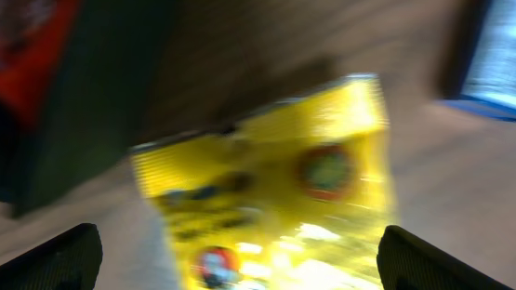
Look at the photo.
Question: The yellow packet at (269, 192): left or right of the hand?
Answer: right

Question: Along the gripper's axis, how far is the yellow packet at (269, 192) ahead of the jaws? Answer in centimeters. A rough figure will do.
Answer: 3 cm

